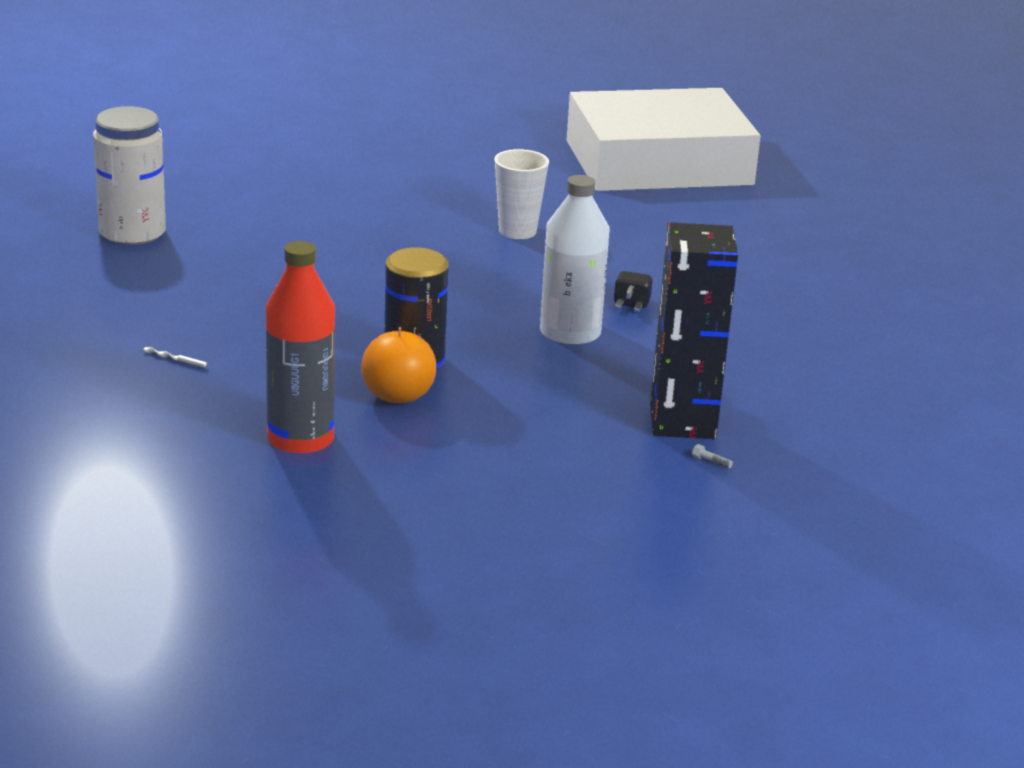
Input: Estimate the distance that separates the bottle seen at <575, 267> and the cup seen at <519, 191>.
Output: 0.27 m
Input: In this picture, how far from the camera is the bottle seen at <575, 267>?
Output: 2.13 m
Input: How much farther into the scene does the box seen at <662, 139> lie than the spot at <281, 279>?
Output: 0.64 m
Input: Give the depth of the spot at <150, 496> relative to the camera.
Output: 1.87 m
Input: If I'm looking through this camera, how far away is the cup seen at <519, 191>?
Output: 2.37 m
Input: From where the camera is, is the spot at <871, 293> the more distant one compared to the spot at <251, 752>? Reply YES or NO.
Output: YES
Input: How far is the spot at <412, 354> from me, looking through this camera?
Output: 2.01 m
